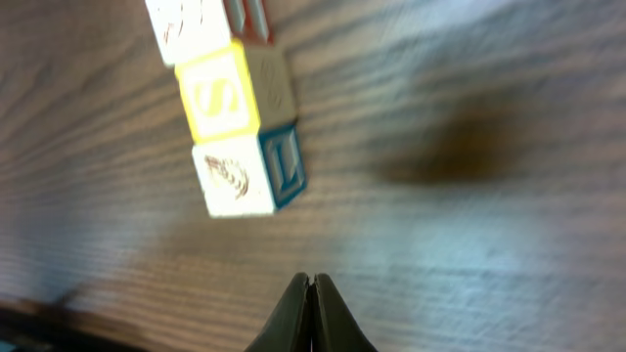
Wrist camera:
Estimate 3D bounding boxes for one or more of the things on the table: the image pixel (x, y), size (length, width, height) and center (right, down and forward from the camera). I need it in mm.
- wooden alphabet block: [237, 89]; [30, 29, 31]; [-27, -31, 123] mm
- wooden alphabet block: [244, 175]; [31, 29, 31]; [-23, -3, 130] mm

